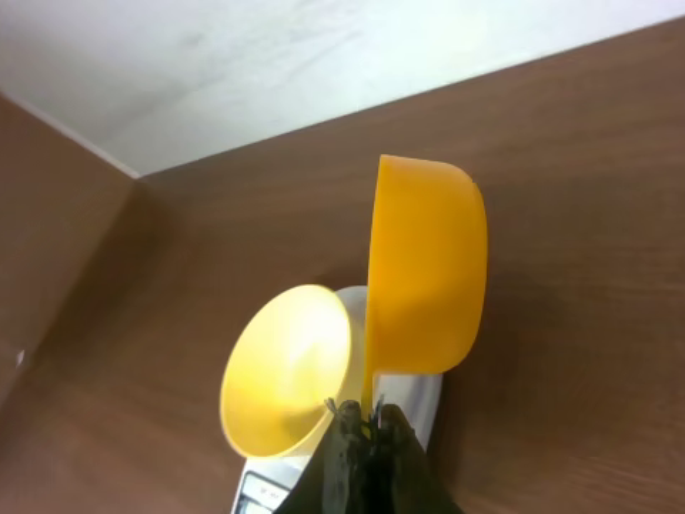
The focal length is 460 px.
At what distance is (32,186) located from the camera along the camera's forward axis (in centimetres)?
93.8

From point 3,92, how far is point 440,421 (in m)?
1.02

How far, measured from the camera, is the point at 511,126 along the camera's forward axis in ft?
1.35

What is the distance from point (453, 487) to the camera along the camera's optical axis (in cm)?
28.6

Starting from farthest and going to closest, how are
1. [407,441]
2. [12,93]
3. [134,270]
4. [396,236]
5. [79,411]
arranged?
1. [12,93]
2. [134,270]
3. [79,411]
4. [396,236]
5. [407,441]

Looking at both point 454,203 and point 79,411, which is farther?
point 79,411

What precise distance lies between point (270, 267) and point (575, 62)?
0.38 metres

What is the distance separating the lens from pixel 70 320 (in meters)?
0.88

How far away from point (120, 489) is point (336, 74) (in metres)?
0.52

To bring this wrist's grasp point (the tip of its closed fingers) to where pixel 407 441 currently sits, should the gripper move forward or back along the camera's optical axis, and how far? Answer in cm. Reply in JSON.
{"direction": "back", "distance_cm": 2.1}

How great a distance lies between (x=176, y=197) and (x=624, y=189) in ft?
2.43

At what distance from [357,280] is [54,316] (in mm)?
770

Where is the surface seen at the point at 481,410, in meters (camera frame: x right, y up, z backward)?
(0.092, -0.101, -0.299)

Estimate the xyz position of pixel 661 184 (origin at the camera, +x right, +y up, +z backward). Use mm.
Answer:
(215, 49, -295)

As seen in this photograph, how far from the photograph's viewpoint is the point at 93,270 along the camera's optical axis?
0.94 m

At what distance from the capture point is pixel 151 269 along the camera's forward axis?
0.76 m

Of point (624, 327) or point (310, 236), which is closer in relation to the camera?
point (624, 327)

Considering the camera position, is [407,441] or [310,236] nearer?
[407,441]

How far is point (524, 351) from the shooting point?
30.0 cm

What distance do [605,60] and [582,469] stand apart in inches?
12.92

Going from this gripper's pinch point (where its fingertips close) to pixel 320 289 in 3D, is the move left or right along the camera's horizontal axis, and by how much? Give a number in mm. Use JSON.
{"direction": "left", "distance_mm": 22}

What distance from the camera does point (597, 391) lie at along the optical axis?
259 millimetres

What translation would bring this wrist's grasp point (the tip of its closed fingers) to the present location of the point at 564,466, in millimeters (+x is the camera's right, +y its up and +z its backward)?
(119, -84, -157)

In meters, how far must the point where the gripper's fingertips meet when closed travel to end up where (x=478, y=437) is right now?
0.23

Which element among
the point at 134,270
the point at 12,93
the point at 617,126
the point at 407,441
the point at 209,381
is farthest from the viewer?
the point at 12,93

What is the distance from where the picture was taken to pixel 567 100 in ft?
1.26

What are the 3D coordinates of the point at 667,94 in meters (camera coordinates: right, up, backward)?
(0.242, 0.121, -0.325)
